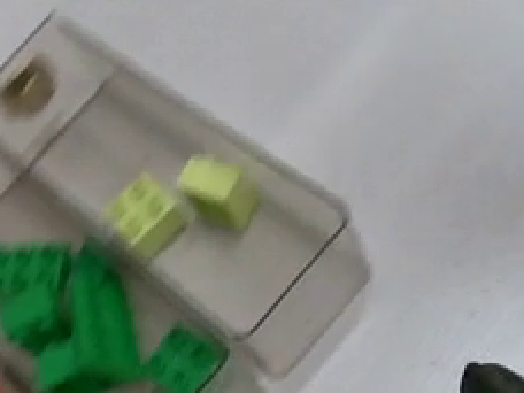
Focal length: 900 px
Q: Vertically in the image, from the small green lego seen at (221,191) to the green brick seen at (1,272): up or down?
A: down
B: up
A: A
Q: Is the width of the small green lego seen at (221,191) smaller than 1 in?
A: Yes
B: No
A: B
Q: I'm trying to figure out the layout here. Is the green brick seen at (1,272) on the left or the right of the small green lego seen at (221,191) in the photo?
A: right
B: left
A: B
